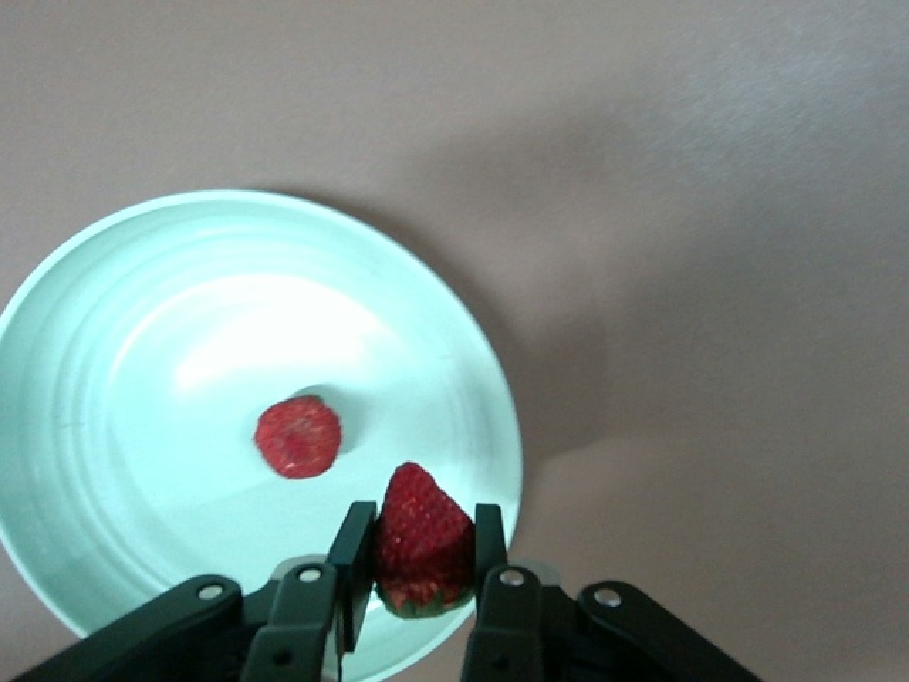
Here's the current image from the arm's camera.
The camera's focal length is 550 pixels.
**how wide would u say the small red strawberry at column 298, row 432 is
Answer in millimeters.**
29 millimeters.

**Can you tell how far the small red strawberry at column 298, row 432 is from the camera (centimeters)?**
19.5 centimeters.

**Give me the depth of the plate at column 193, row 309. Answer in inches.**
8.1 inches.

